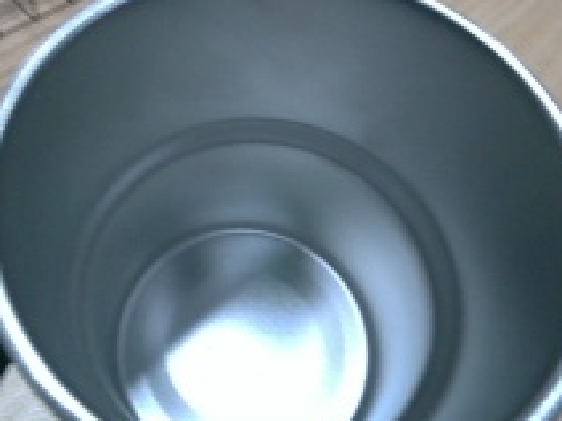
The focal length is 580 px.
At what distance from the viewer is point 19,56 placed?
0.588 ft

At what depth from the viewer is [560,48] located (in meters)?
0.21

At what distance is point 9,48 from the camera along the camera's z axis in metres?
0.18

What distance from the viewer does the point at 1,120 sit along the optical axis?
0.221 feet

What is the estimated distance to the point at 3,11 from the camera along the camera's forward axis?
0.610 feet
